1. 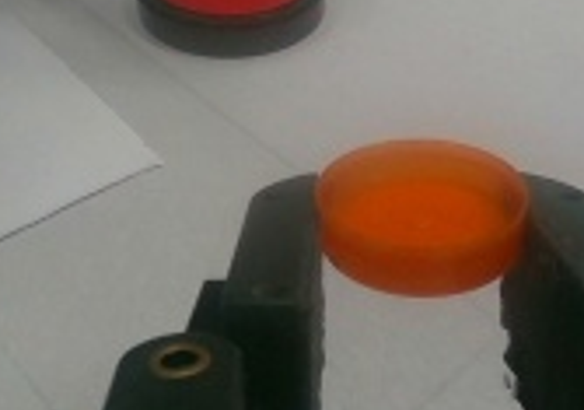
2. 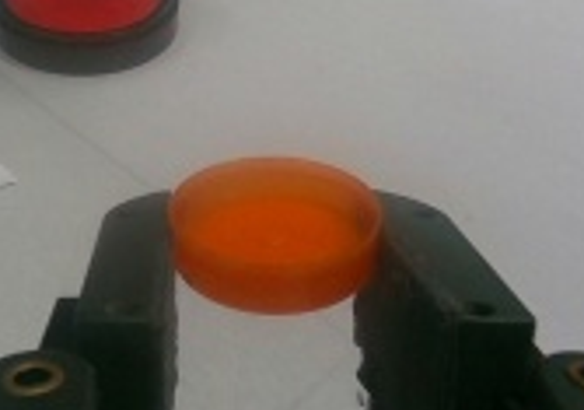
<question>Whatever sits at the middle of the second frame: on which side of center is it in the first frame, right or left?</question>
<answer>Right.</answer>
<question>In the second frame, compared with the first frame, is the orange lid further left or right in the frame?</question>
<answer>Left.</answer>
